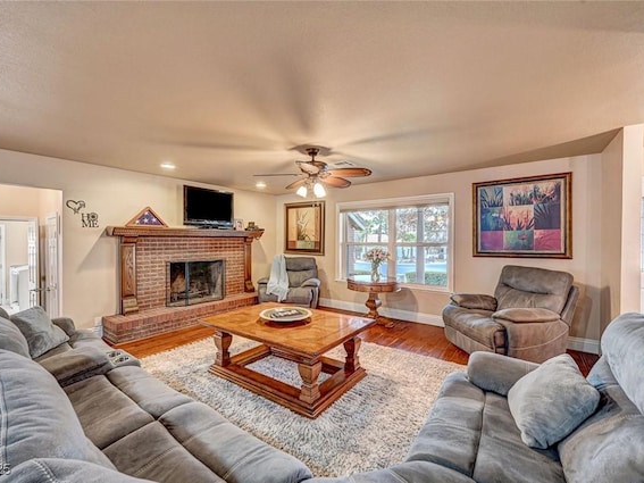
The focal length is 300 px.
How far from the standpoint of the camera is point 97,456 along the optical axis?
88 centimetres

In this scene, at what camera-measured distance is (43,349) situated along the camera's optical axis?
2.05 m

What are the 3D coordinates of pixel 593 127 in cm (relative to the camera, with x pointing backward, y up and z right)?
(-273, 101, 240)

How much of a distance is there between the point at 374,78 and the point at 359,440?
2.32m

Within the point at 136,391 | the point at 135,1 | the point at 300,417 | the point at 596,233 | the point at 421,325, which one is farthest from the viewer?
the point at 421,325

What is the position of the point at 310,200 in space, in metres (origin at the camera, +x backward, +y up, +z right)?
(-5.98, 0.82, -0.25)

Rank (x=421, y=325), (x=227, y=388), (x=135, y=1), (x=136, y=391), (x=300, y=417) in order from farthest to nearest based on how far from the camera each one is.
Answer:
(x=421, y=325)
(x=227, y=388)
(x=300, y=417)
(x=136, y=391)
(x=135, y=1)

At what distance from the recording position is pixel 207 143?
3.04 metres

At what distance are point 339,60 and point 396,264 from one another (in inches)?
154

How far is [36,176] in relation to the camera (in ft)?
11.2

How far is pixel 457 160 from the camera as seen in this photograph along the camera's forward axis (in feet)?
12.6

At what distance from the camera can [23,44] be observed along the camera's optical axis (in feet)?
4.78

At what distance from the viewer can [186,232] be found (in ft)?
15.3

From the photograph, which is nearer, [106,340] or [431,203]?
[106,340]

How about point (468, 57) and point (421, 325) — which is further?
point (421, 325)

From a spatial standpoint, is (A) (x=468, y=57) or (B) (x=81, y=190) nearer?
(A) (x=468, y=57)

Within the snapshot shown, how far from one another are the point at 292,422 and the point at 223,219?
393 cm

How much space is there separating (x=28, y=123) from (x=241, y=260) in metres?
3.70

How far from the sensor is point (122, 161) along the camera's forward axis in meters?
3.76

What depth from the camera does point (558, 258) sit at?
3823mm

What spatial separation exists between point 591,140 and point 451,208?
5.64 ft

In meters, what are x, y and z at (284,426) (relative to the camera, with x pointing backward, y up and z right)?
(-2.07, -1.30, -0.27)

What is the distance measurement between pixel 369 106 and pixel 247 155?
1.69 metres
